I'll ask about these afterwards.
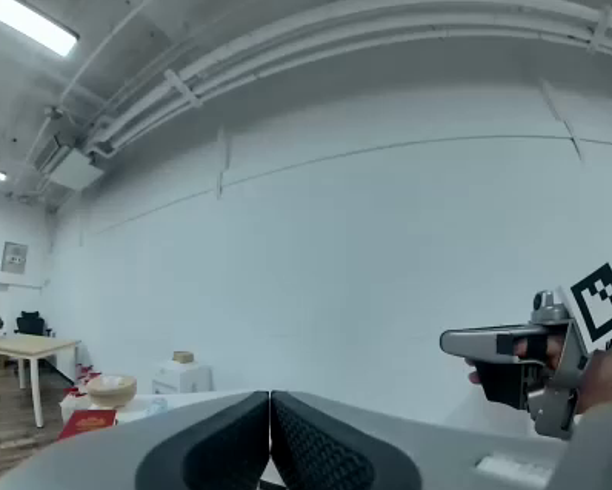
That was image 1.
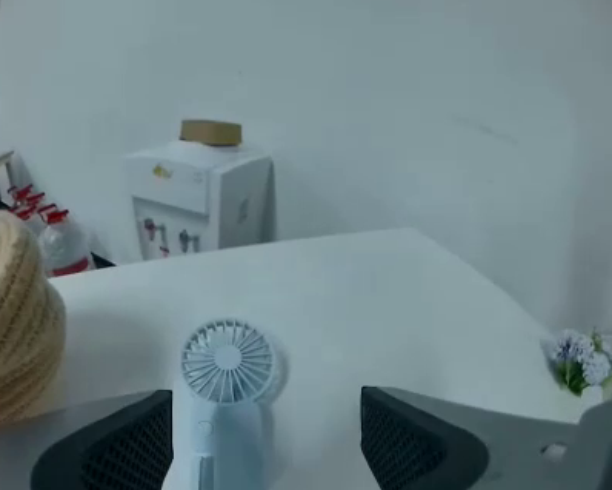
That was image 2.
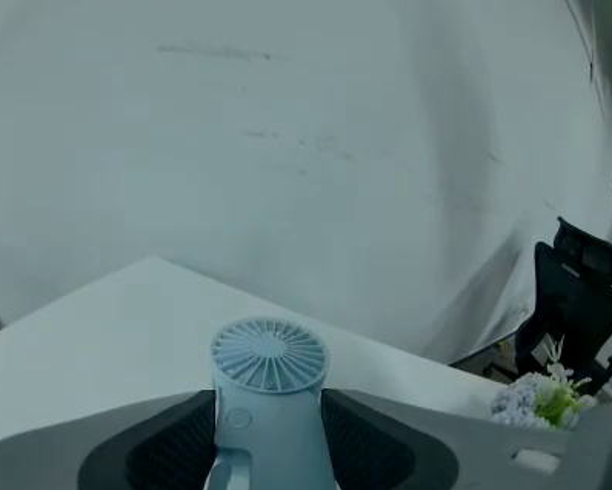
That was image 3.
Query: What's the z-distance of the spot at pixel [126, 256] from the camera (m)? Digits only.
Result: 0.33
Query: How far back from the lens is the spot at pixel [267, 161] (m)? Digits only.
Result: 0.37
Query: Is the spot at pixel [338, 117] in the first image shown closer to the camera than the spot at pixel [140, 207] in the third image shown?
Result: no
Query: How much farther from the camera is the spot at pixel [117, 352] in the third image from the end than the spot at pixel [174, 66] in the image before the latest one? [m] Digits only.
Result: 1.16
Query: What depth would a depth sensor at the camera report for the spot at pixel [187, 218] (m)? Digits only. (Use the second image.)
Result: 0.51
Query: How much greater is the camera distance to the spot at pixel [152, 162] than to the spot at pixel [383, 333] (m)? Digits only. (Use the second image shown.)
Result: 0.18
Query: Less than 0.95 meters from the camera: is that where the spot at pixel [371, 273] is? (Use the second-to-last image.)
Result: yes
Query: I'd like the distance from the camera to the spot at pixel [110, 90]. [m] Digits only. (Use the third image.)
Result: 0.23
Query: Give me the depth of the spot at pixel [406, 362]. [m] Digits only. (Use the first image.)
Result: 1.09
